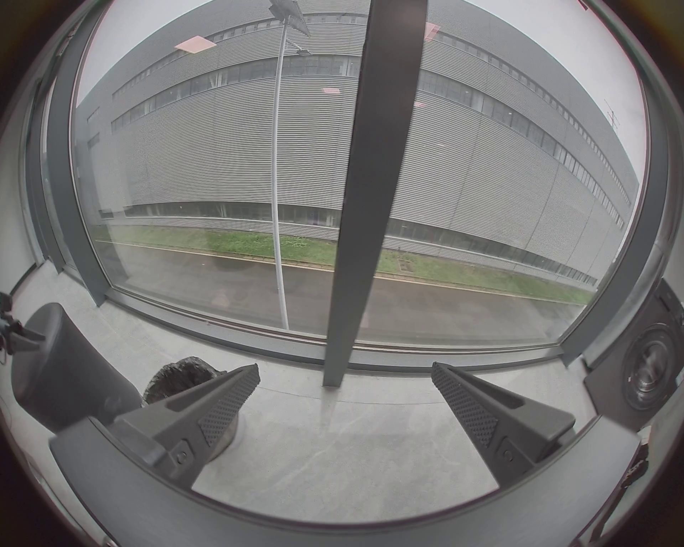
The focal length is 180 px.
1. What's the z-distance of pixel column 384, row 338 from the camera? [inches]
25.4 inches.
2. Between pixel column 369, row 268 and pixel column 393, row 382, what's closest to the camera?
Pixel column 369, row 268.
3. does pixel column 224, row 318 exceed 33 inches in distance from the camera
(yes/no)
No.
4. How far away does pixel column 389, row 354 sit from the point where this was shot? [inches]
25.4 inches.
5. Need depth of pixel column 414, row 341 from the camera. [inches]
25.5 inches.
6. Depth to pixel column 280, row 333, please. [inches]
26.0 inches.
